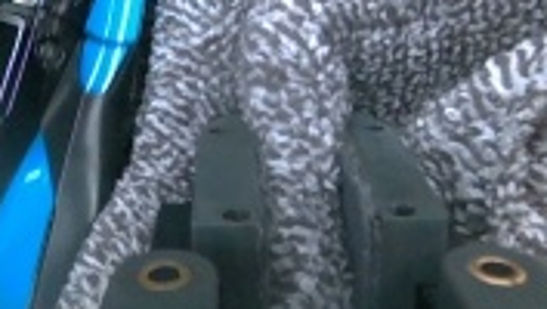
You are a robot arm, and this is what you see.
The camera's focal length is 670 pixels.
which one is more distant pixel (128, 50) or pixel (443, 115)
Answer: pixel (128, 50)
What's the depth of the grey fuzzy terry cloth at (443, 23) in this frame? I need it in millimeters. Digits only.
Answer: 87
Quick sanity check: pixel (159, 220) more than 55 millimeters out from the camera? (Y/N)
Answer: Y
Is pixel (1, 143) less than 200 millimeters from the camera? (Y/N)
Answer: Y
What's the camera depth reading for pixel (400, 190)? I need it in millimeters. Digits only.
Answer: 72
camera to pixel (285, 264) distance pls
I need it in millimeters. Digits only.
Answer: 75
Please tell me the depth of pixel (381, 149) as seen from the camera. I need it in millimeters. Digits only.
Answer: 80
